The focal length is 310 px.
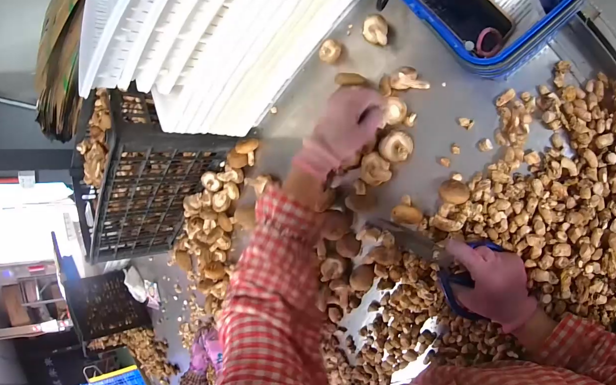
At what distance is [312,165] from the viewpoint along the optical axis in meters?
0.39

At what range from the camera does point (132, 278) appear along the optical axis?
1122 millimetres

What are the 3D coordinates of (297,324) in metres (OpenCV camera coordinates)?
(-0.015, 0.176, 0.383)

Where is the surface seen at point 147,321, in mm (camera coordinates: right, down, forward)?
(-730, 604, 1168)

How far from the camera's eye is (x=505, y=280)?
29.0 centimetres

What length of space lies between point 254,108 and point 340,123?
22.5cm

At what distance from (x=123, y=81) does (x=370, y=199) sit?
1.401ft

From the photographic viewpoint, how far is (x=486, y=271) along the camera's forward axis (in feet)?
0.98

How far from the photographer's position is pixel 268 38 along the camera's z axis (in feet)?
1.36

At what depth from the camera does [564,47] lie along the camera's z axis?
26.5 cm

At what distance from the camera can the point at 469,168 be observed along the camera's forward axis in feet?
1.26

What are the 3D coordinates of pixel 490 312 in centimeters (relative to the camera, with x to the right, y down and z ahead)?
(21.9, 15.5, 30.9)

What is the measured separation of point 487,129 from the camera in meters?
0.36

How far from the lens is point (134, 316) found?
3.730 ft

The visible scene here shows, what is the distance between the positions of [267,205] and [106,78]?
1.032 ft

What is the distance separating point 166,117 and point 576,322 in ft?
2.23
